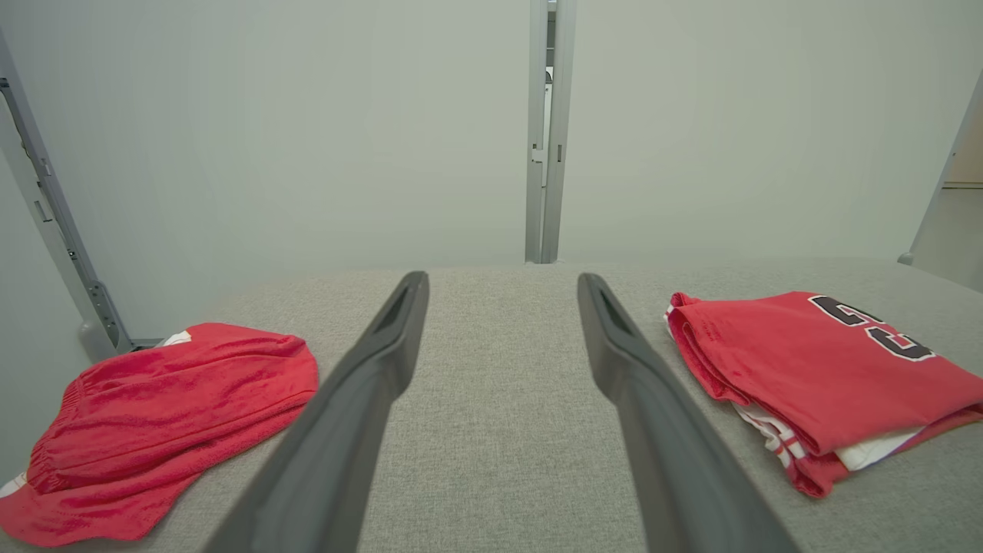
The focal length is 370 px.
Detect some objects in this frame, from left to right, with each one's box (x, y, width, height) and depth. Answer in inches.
red cloth garment: [0, 323, 318, 224]; 9.6 in
red cloth garment: [667, 291, 316, 206]; 10.6 in

